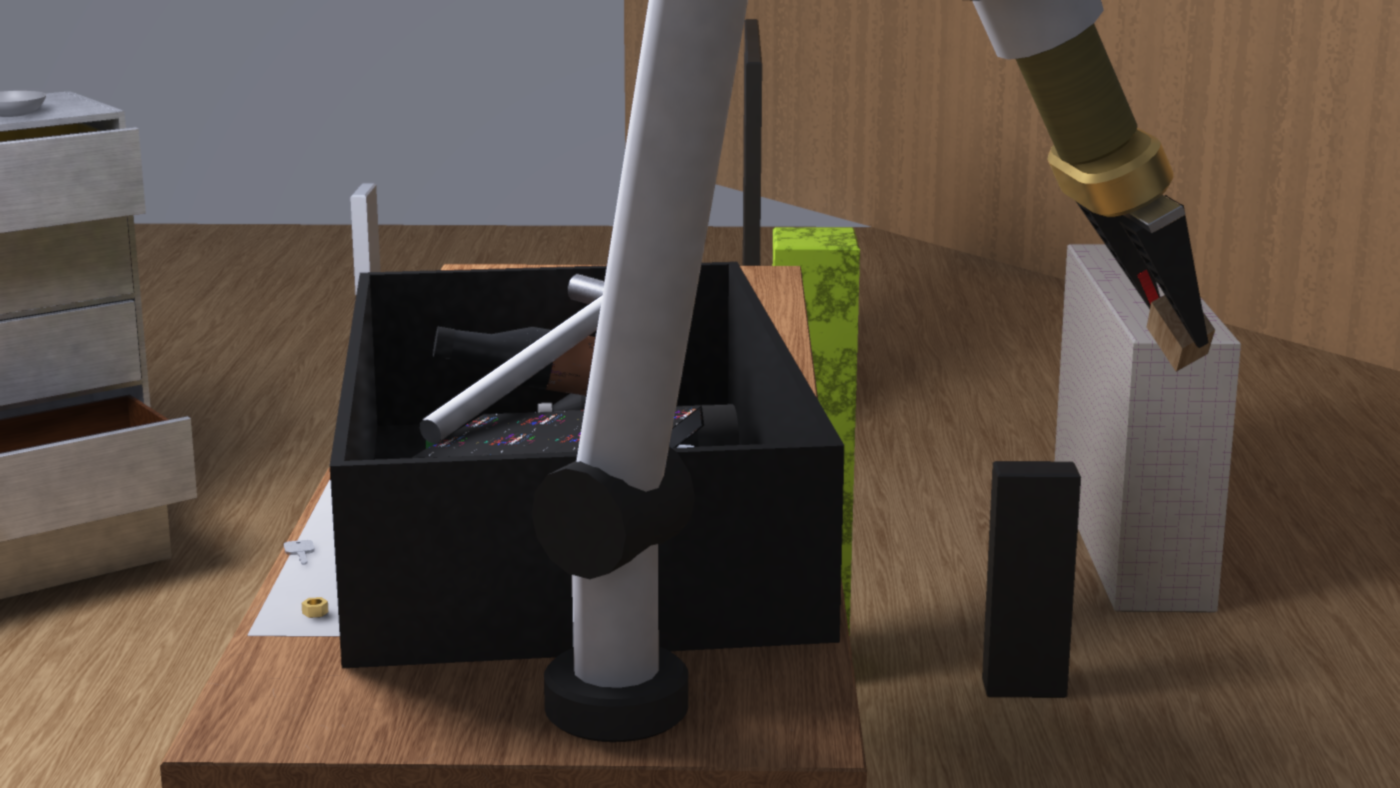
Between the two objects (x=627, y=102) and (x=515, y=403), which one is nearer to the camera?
(x=515, y=403)

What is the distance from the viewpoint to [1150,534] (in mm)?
3454

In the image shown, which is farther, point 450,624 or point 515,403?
point 515,403

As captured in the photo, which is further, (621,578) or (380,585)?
(380,585)

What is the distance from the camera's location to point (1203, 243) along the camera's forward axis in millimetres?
5288

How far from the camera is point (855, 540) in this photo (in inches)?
150.37

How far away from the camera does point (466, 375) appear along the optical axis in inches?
83.57

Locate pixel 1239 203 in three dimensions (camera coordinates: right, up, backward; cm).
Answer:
(140.3, 49.5, -516.9)

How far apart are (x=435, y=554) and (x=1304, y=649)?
2204 millimetres

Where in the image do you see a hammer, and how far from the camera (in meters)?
(520, 364), 1.902 meters

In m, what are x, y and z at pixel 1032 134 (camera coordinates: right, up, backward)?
(0.956, 0.746, -5.715)

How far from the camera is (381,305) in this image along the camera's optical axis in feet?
6.850

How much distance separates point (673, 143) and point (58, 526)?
7.803 feet

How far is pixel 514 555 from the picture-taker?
155.9cm

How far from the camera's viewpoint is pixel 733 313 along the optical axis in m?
2.100

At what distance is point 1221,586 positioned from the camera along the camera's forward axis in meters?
3.610

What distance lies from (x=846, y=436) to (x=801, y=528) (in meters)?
1.519

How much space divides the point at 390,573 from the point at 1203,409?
2.138 m

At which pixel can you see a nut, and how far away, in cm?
(315, 607), 165.9 cm
